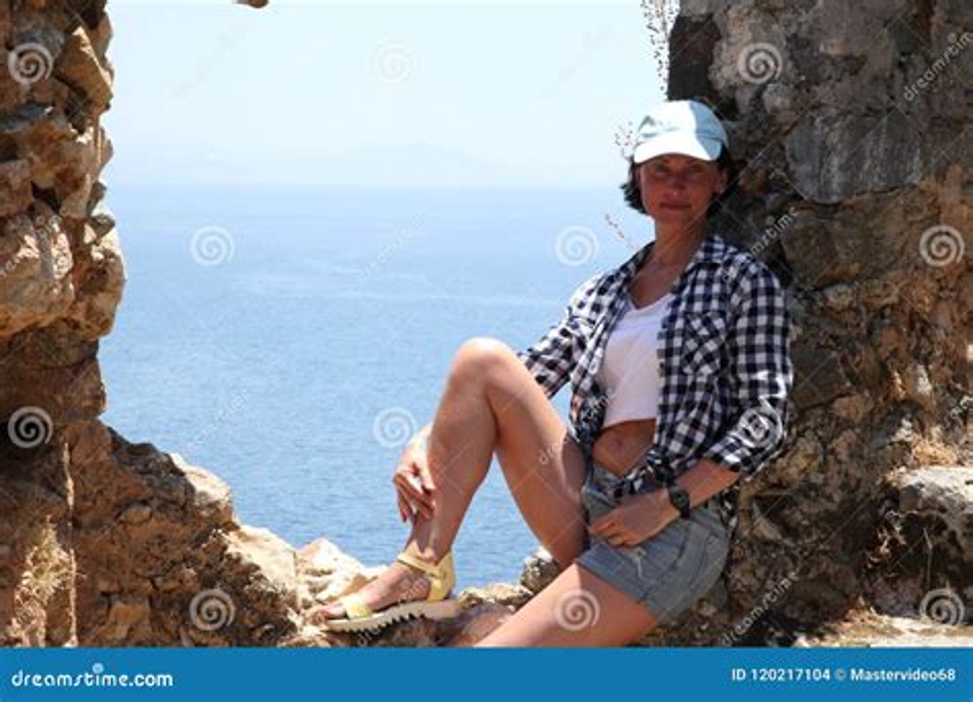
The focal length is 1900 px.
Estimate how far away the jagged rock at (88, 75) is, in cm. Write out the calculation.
Edges: (66, 40), (107, 109)
Physical size ≈ 19.1 cm
Apparent size = sqrt((107 - 66)^2 + (109 - 40)^2) = 80 px
Depth = focal length * physical size / apparent size = 1900 * 19.1 / 80 = 453.6 cm
